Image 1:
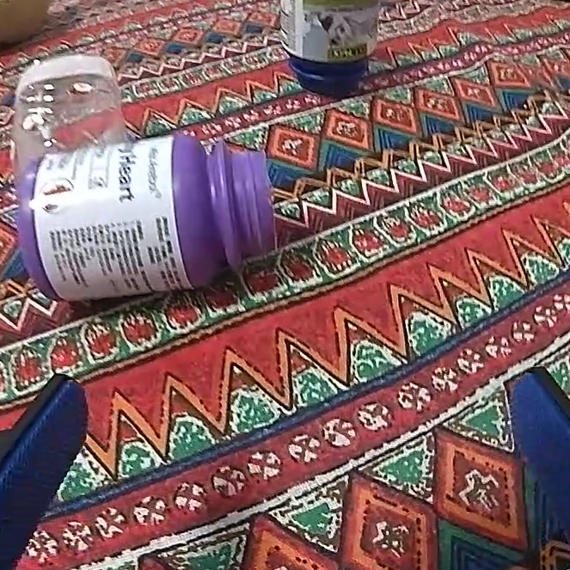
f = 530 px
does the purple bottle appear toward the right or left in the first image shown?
left
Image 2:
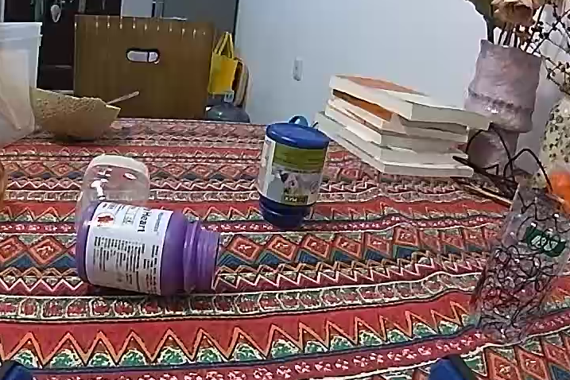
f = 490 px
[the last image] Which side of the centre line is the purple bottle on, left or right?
left
